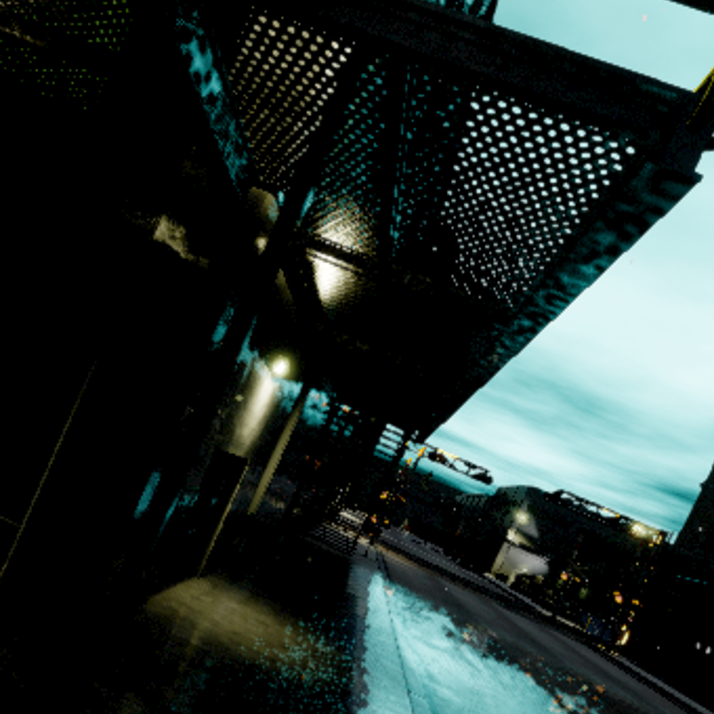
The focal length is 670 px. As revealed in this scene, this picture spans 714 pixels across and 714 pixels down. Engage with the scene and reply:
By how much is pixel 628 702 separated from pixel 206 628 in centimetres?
2158

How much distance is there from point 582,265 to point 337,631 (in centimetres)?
990

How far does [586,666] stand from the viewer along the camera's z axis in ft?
99.9

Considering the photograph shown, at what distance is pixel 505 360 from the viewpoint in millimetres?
7848

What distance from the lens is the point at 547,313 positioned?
605 centimetres

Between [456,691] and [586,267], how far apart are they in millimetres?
11198

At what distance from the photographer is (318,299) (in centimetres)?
1018

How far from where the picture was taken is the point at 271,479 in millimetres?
14224

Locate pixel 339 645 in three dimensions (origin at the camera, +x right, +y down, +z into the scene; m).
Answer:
(-0.32, 5.24, 11.45)

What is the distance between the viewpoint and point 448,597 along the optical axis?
3416 cm

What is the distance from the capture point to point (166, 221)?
6735 millimetres

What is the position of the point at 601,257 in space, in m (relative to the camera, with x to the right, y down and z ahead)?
(1.55, -0.59, 4.75)

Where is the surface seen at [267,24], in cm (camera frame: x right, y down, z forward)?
(-58, -198, 450)

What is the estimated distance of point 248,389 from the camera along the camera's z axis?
32.3 ft

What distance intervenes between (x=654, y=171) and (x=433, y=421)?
10.6 metres

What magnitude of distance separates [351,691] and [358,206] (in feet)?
21.7

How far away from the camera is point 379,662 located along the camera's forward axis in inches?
455
